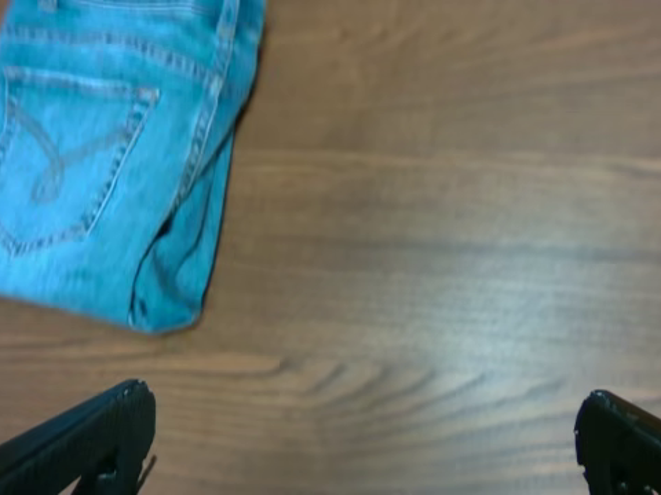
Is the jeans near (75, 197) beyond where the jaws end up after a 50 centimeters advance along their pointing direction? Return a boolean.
False

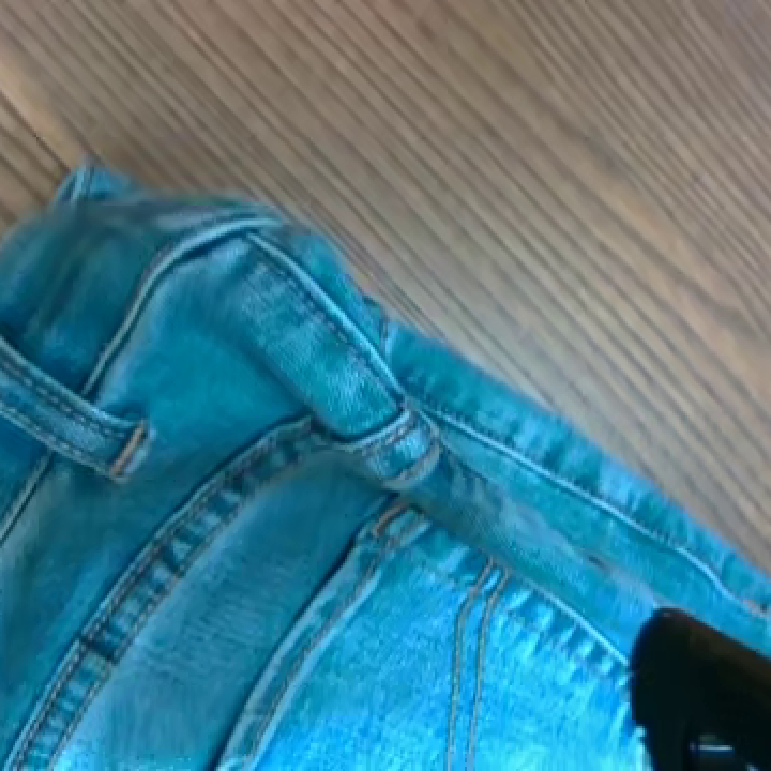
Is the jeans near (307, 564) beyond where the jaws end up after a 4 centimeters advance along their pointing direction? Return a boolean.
True

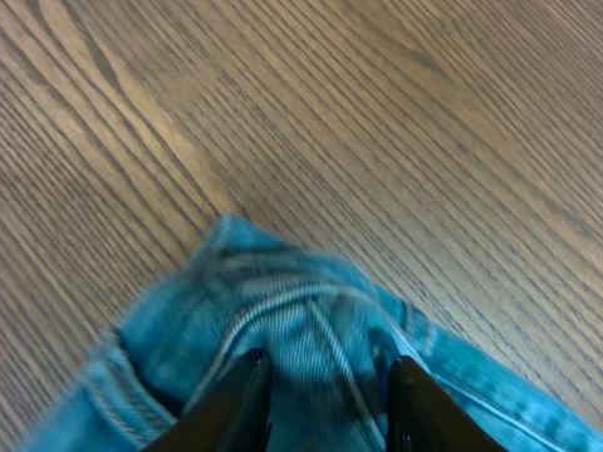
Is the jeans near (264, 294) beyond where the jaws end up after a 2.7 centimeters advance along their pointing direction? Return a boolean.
True

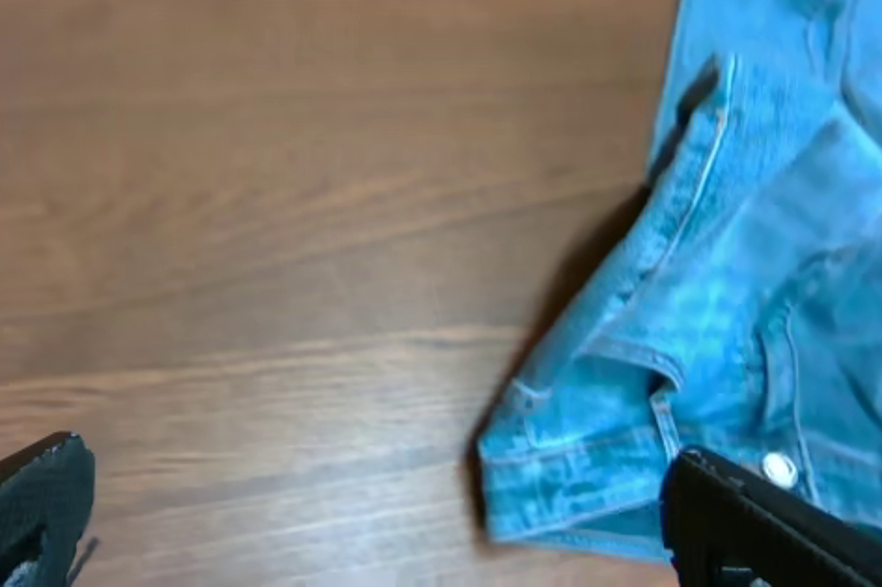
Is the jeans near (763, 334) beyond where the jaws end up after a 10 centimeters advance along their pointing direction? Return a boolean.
True

